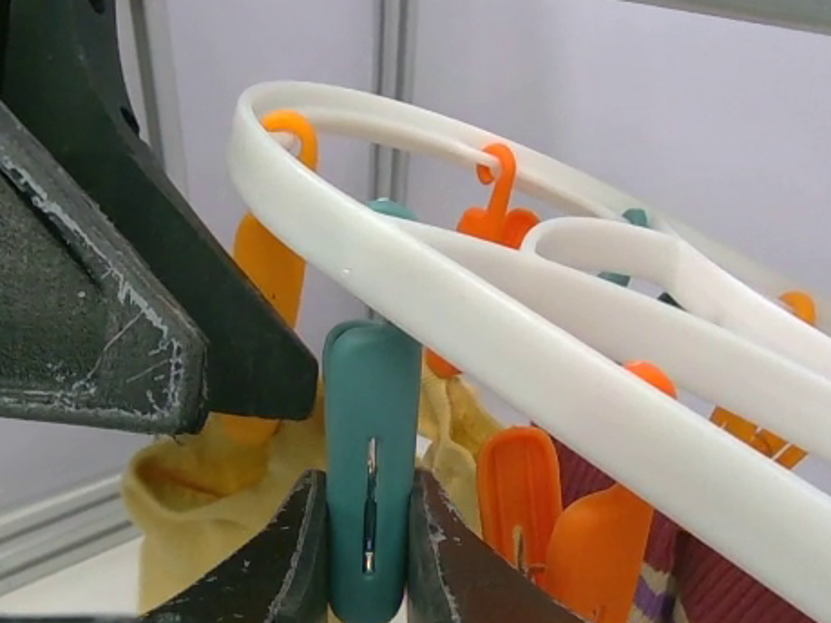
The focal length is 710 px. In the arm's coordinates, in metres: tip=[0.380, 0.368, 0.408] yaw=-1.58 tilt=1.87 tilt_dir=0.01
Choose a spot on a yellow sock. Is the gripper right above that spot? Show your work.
Yellow sock: pixel (201, 486)
Where the gripper would land: (373, 488)
Error right in the picture ≈ -0.037 m
Error up in the picture ≈ 0.005 m
Picture right, in the arm's axes = (cos(yaw), sin(yaw)) = (cos(-1.58), sin(-1.58)) = (-0.009, -1.000)
Picture up, in the arm's axes = (-sin(yaw), cos(yaw)) = (1.000, -0.009)
Move = error right * picture right + error up * picture up = -0.037 * (-0.009, -1.000) + 0.005 * (1.000, -0.009) = (0.005, 0.037) m
Target = tip + move = (0.380, 0.368) + (0.005, 0.037) = (0.385, 0.405) m
Distance to move = sqrt(0.005^2 + 0.037^2) = 0.037 m
Lined up (within 0.02 m)? 0.037 >= 0.02, so no
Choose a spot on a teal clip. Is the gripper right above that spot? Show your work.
Teal clip: pixel (370, 377)
Where the gripper would land: (373, 488)
Error right in the picture ≈ -0.004 m
Error up in the picture ≈ -0.017 m, ignoring height (the point only appears above the landing spot because of the viewpoint)
Picture right, in the arm's axes = (cos(yaw), sin(yaw)) = (cos(-1.58), sin(-1.58)) = (-0.009, -1.000)
Picture up, in the arm's axes = (-sin(yaw), cos(yaw)) = (1.000, -0.009)
Move = error right * picture right + error up * picture up = -0.004 * (-0.009, -1.000) + (-0.017) * (1.000, -0.009) = (-0.017, 0.004) m
Target = tip + move = (0.380, 0.368) + (-0.017, 0.004) = (0.363, 0.372) m
Distance to move = sqrt((-0.017)^2 + 0.004^2) = 0.017 m
Lined up (within 0.02 m)? 0.017 < 0.02, so yes
